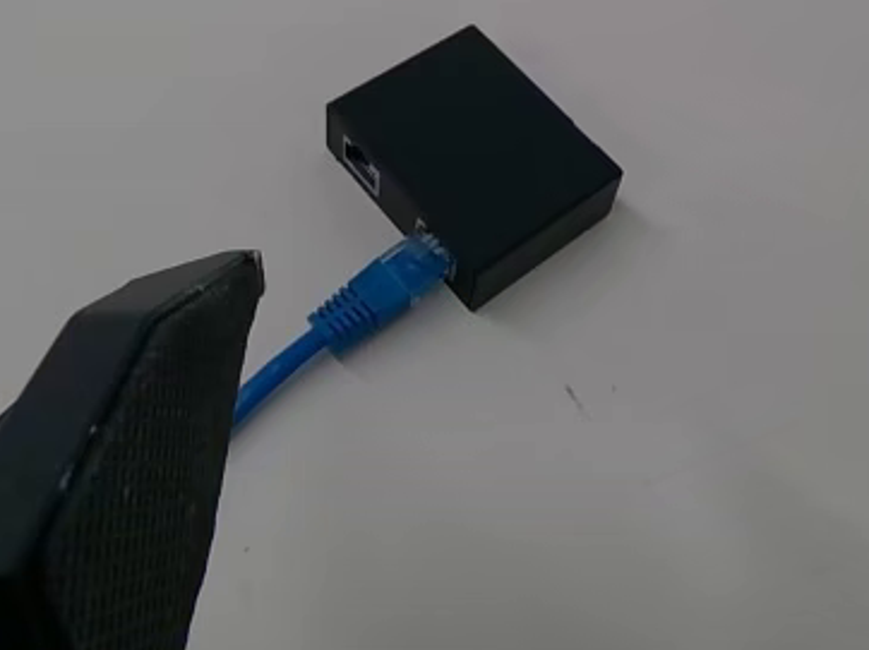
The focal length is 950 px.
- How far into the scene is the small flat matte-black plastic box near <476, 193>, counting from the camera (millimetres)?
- Approximately 194 millimetres.
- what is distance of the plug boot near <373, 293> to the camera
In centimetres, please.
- Approximately 18.5 centimetres.
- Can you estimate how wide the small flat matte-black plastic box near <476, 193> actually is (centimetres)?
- Approximately 5.3 centimetres.
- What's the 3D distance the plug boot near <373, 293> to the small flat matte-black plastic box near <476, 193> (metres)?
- Approximately 0.029 metres.
